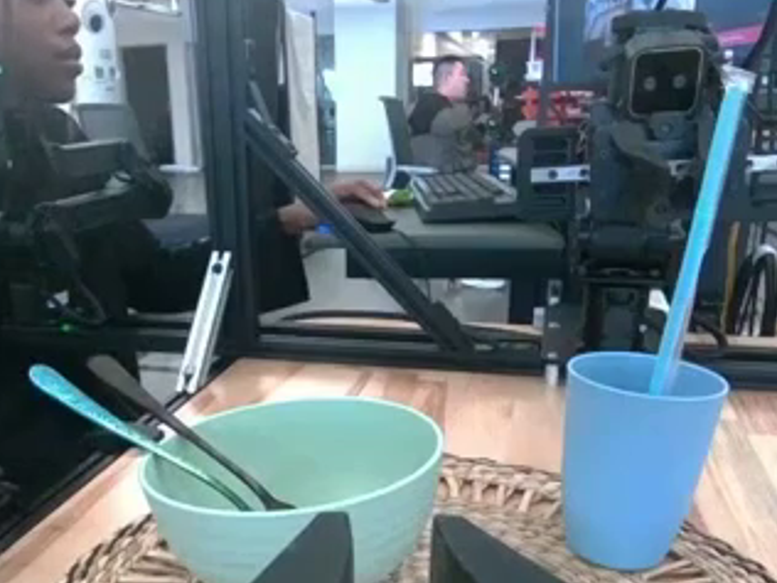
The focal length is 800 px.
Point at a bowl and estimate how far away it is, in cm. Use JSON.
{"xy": [345, 453], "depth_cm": 45.5}
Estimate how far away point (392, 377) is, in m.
0.775
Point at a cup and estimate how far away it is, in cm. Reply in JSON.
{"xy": [640, 434], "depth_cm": 38.9}
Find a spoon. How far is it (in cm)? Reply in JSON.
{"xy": [131, 389], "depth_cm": 45.7}
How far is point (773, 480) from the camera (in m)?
0.545
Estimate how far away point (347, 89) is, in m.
4.031
